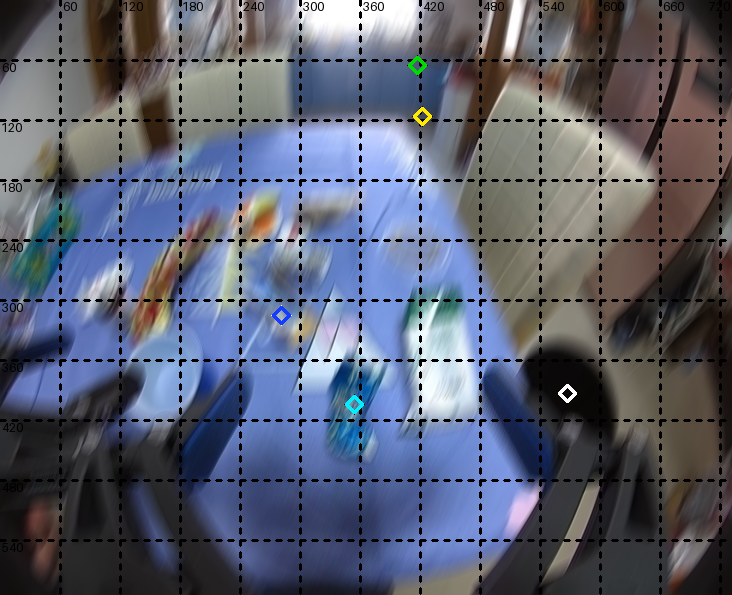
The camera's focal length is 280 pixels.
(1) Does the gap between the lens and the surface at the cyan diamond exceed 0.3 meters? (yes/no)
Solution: No
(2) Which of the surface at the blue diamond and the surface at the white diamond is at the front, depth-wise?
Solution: surface at the blue diamond
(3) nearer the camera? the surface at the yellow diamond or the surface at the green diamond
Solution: surface at the green diamond
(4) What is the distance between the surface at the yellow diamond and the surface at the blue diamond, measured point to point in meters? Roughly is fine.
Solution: 3.33
